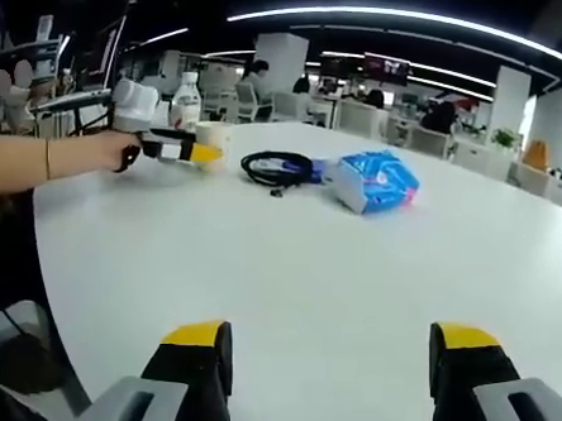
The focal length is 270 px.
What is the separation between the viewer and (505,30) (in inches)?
89.86

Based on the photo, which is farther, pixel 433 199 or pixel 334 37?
pixel 334 37

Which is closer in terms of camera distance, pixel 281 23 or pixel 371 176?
pixel 371 176

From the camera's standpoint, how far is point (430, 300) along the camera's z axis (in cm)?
22.0

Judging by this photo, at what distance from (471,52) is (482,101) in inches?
41.72

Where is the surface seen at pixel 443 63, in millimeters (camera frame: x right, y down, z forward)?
(3132, -2985, 4027)

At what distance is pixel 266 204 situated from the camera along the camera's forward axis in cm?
39.0

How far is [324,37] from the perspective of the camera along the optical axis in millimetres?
4852

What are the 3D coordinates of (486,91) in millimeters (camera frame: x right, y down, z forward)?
(3970, -2405, 3742)

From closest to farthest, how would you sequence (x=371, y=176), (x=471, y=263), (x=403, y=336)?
(x=403, y=336)
(x=471, y=263)
(x=371, y=176)

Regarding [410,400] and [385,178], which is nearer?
[410,400]

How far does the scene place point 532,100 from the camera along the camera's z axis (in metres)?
3.065

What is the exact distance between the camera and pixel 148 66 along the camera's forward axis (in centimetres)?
485.0

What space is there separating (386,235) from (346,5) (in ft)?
15.622

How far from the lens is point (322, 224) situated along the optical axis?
34.8 cm

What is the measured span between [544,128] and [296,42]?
5166 millimetres

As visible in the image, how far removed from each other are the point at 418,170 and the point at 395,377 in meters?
0.696

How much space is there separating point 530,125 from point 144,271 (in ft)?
19.204

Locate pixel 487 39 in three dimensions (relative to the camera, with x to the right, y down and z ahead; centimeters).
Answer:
(350.9, -309.6, 292.6)

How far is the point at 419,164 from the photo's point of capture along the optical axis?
0.788 meters

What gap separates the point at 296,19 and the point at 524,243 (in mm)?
5813

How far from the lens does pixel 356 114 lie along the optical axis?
2966mm

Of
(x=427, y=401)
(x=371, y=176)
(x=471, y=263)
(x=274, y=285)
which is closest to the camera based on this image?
(x=427, y=401)
